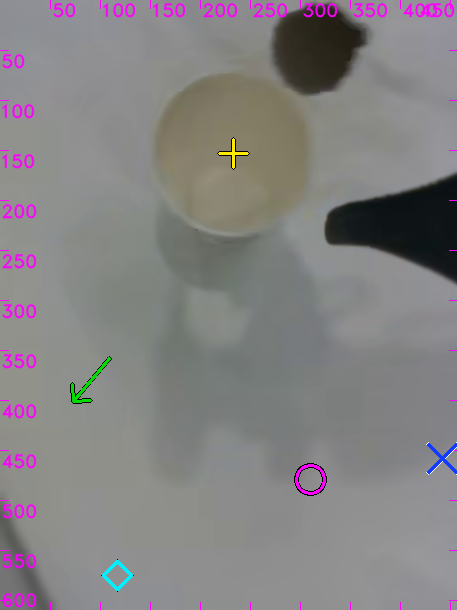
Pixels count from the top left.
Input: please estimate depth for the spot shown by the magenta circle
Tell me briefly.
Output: The depth is 418mm.
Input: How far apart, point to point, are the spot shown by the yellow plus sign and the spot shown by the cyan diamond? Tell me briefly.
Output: Around 302mm.
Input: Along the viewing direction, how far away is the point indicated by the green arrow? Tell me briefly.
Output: About 413mm from the camera.
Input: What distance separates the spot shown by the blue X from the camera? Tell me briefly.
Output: That's 424mm.
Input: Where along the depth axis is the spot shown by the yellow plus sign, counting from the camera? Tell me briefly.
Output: Estimated at 412mm.
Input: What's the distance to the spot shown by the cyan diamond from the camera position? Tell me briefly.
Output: Approximately 403mm.
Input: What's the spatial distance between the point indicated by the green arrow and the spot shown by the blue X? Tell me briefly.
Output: Looks like 268mm.
